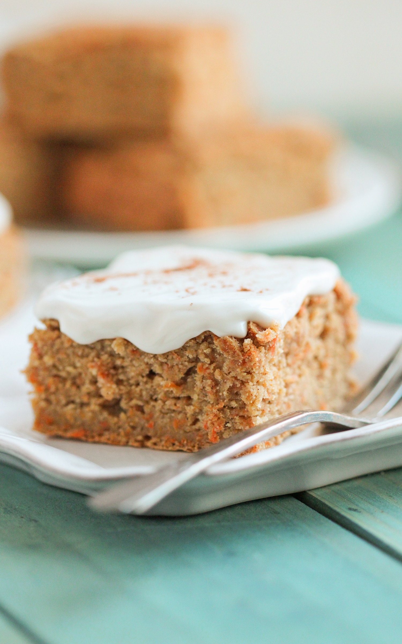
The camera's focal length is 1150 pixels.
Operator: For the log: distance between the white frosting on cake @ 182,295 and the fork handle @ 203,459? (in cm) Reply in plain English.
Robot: The Euclidean distance from the white frosting on cake @ 182,295 to the fork handle @ 203,459 measures 4.8 cm.
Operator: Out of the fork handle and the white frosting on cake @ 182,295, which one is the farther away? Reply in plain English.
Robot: Looking at the fork handle and the white frosting on cake @ 182,295, the one further back is the white frosting on cake.
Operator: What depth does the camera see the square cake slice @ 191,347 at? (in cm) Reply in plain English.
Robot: The distance from the camera to the square cake slice @ 191,347 comes out to 24.6 cm.
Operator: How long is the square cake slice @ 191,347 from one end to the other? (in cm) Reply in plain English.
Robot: Based on the photo, the length of the square cake slice @ 191,347 is estimated at 7.4 cm.
